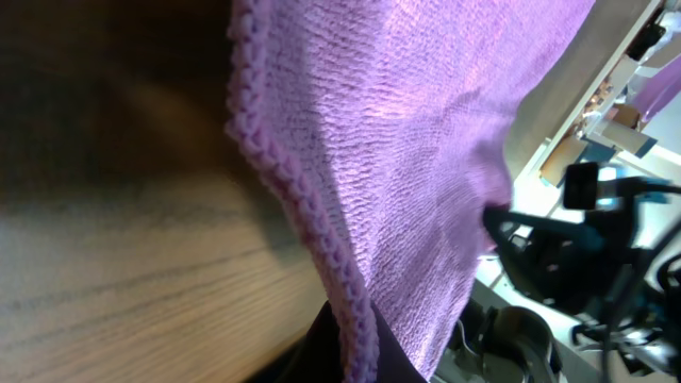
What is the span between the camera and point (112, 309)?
0.288ft

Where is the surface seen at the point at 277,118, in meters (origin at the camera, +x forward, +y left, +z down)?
(0.083, 0.016, -0.018)

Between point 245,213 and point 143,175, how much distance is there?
0.125 ft

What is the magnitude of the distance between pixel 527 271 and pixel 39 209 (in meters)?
0.284

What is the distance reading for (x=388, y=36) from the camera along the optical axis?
0.106 metres

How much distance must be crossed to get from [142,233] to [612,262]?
294mm

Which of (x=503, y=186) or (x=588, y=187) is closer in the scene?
(x=503, y=186)

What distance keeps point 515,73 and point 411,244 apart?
146mm

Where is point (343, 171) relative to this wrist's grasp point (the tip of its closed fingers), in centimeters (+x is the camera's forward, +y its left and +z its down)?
(1.7, -0.1, -4.0)

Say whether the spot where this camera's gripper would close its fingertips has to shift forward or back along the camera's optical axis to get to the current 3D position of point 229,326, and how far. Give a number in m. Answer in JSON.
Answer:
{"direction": "forward", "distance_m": 0.048}

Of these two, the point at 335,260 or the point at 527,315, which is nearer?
the point at 335,260

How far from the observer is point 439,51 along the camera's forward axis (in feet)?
0.446

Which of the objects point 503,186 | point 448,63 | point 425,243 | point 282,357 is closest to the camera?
point 448,63

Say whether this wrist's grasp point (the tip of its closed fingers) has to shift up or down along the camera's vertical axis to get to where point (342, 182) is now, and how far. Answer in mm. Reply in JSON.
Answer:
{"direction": "up", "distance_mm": 37}

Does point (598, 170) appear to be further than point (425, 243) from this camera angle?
Yes

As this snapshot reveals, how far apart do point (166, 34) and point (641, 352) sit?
14.61 inches

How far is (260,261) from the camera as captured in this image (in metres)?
0.132

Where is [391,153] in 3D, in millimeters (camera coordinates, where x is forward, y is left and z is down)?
(133, -18, -15)

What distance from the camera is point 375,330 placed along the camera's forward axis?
0.248 ft

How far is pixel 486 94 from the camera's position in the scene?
0.663 feet

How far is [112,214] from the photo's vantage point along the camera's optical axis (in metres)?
0.072

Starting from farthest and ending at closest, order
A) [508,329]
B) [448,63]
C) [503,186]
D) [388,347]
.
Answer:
[508,329]
[503,186]
[448,63]
[388,347]

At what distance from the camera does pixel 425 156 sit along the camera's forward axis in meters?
0.158

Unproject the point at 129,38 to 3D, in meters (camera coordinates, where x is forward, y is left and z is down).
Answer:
(0.056, 0.035, -0.025)

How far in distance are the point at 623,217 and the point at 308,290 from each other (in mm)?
248

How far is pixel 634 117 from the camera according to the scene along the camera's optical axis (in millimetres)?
1412

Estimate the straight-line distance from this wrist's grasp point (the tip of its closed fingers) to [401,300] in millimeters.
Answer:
73
